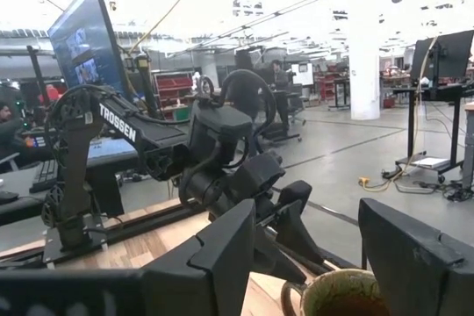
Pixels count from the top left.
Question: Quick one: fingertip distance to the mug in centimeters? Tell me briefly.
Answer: 25 centimetres away.

